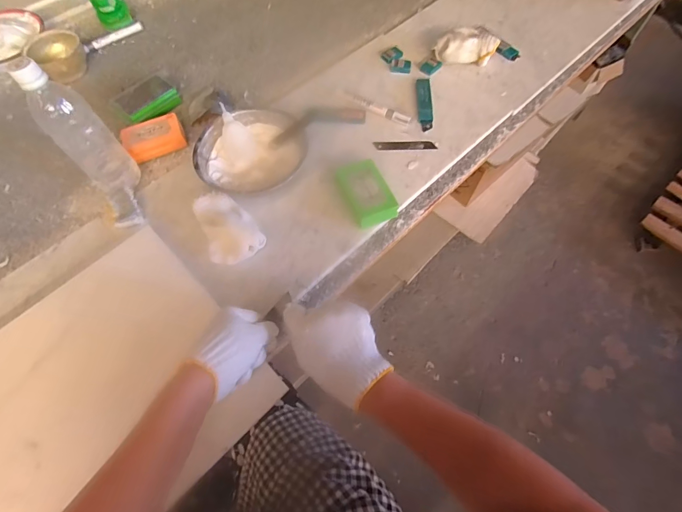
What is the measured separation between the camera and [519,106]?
62.6cm

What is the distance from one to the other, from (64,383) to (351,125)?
520 millimetres

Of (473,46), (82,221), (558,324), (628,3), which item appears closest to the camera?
(82,221)

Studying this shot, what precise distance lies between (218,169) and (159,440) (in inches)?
14.59

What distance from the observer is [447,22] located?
719mm

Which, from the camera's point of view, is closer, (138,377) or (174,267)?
(138,377)

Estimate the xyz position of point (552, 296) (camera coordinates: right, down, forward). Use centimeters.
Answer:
(70.5, 13.4, 124.8)

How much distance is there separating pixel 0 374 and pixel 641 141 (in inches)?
81.89

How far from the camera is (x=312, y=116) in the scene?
60.1 centimetres

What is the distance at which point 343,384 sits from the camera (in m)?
0.384

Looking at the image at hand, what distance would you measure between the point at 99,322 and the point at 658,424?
4.654 feet

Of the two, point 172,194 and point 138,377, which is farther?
point 172,194

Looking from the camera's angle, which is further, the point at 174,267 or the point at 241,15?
the point at 241,15

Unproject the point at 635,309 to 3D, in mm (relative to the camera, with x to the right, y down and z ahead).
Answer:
(974, 175, 1241)

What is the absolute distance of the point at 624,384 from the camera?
1182 millimetres

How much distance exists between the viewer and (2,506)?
390 millimetres

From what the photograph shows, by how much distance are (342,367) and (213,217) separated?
27.8 cm

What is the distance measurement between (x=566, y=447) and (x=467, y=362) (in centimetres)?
33.9

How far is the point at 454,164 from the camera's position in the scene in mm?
580

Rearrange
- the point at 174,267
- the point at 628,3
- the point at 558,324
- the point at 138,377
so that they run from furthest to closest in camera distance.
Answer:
the point at 558,324
the point at 628,3
the point at 174,267
the point at 138,377

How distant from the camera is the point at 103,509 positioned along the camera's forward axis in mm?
255

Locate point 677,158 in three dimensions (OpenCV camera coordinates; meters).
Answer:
(1.314, -0.381, 1.452)

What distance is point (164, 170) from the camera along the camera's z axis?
593mm
